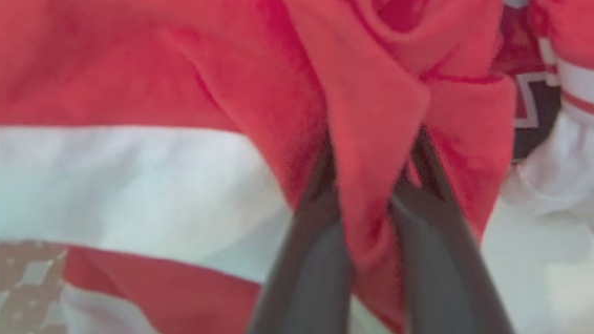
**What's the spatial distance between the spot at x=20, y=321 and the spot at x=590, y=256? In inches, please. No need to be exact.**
About 7 in

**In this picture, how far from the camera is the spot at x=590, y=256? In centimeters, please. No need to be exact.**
About 18 cm

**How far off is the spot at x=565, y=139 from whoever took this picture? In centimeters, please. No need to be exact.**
About 12 cm

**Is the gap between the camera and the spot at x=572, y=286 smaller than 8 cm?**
No

